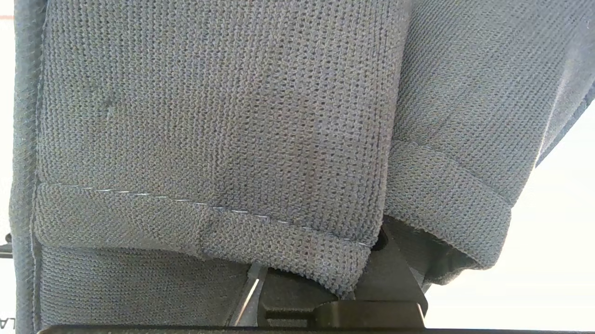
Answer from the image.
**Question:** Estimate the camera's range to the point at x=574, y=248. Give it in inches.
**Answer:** About 23.1 inches.

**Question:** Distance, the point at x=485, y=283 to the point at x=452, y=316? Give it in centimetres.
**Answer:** About 9.3 centimetres.

